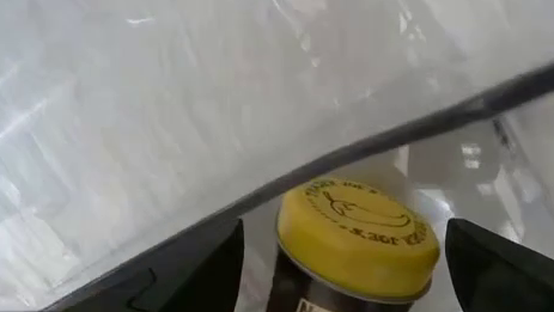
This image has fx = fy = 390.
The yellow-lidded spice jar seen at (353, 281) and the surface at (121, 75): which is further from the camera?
the surface at (121, 75)
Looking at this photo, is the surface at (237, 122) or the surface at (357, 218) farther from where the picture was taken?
the surface at (237, 122)
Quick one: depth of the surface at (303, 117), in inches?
about 5.5 inches
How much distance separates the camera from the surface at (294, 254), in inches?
about 3.7 inches
